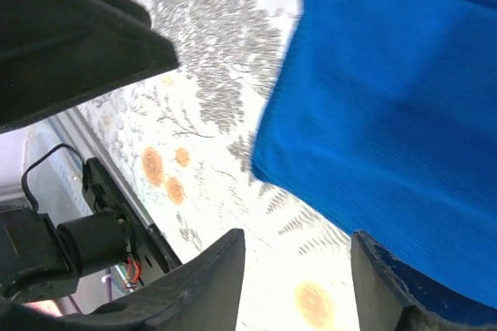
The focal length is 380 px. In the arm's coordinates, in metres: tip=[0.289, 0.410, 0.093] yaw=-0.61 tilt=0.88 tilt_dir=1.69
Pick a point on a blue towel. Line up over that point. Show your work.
Blue towel: pixel (465, 124)
Where the gripper would land: (394, 190)
Error right in the picture ≈ 0.034 m
Error up in the picture ≈ 0.038 m
Picture right, in the arm's axes = (cos(yaw), sin(yaw)) = (cos(-0.61), sin(-0.61)) = (0.820, -0.573)
Picture up, in the arm's axes = (-sin(yaw), cos(yaw)) = (0.573, 0.820)
Move = error right · picture right + error up · picture up = 0.034 · (0.820, -0.573) + 0.038 · (0.573, 0.820) = (0.050, 0.012) m
New position = tip + move = (0.289, 0.410) + (0.050, 0.012) = (0.339, 0.422) m
Distance to move = √(0.050² + 0.012²) = 0.051 m
Already lined up (within 0.02 m)? 0.051 ≥ 0.02, so no
